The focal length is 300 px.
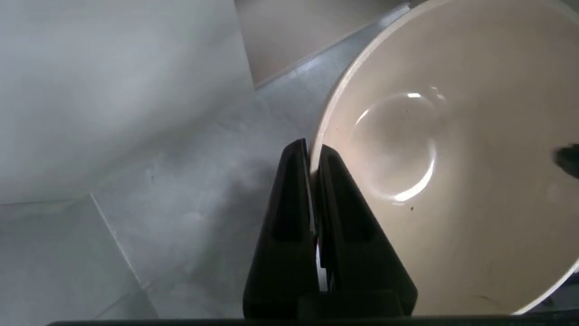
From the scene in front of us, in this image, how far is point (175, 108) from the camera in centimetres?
45.3

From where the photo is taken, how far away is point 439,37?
13.4cm

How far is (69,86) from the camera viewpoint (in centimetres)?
27.5

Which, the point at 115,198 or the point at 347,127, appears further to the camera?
the point at 115,198

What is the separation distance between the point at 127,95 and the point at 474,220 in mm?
362

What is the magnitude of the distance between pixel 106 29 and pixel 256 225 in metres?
0.538

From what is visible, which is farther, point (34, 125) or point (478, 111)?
point (34, 125)

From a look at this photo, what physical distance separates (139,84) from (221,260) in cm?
48.3

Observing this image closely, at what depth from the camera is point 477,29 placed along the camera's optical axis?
13.1 cm

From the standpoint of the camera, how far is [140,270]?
2.242ft

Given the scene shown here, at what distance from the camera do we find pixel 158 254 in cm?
68.9

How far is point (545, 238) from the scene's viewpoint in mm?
149

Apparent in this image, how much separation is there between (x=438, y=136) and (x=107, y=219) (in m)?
0.726

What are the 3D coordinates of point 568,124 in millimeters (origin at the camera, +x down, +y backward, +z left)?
(-21, -141, -135)

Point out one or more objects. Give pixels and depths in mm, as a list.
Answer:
- bowl (435,154): 179 mm

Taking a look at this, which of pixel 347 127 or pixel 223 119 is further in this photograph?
pixel 223 119

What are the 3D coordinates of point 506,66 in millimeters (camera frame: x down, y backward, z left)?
(-50, -144, -107)

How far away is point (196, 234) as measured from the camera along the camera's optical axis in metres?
0.699
